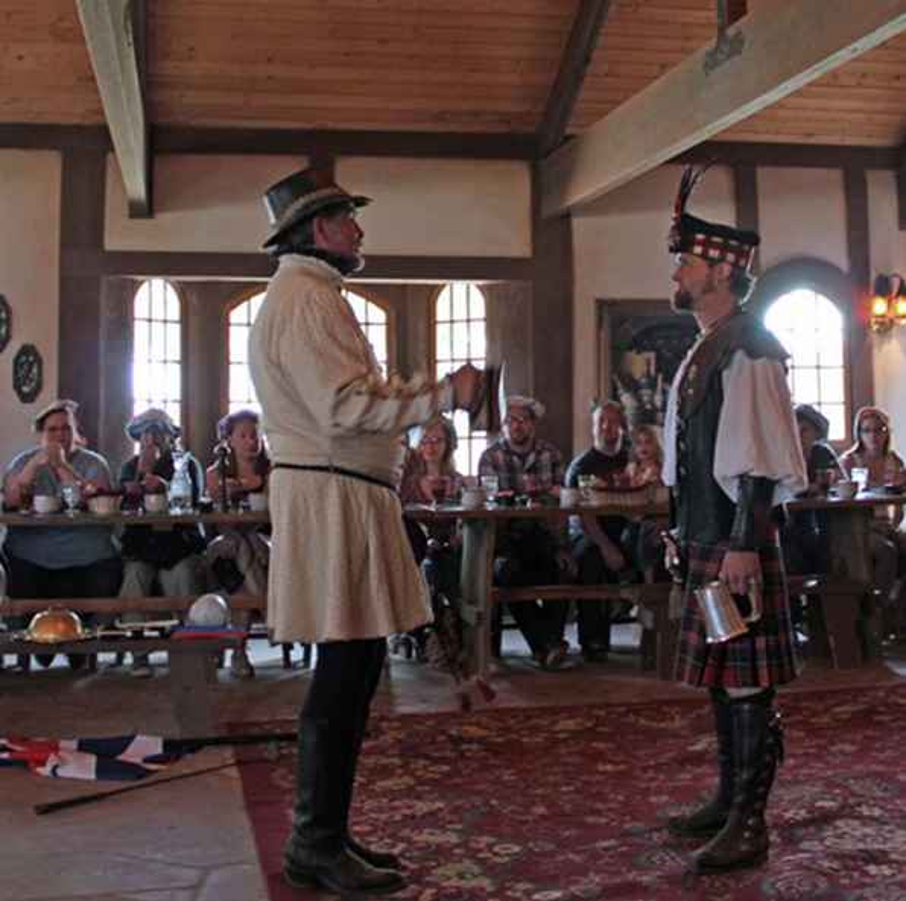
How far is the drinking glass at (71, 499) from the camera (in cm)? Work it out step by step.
Edges: (72, 484), (72, 515)
Actual size ≈ 13.6 cm
Size in pixels = 515 - 484 = 31 px
Focal length ≈ 1220 px
Distance from the camera = focal length · actual size / size in pixels = 1220 · 13.6 / 31 = 535.2 cm
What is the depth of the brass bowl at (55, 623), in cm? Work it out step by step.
Edges: (27, 628), (84, 628)
Actual size ≈ 19.9 cm
Size in pixels = 84 - 27 = 57 px
Distance from the camera = focal length · actual size / size in pixels = 1220 · 19.9 / 57 = 425.9 cm
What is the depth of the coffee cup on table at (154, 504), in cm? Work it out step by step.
Edges: (143, 503), (168, 503)
Actual size ≈ 11.2 cm
Size in pixels = 168 - 143 = 25 px
Distance from the camera = focal length · actual size / size in pixels = 1220 · 11.2 / 25 = 546.6 cm
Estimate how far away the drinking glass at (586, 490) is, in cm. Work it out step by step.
Edges: (586, 475), (586, 504)
Actual size ≈ 12.8 cm
Size in pixels = 504 - 475 = 29 px
Distance from the camera = focal length · actual size / size in pixels = 1220 · 12.8 / 29 = 538.5 cm
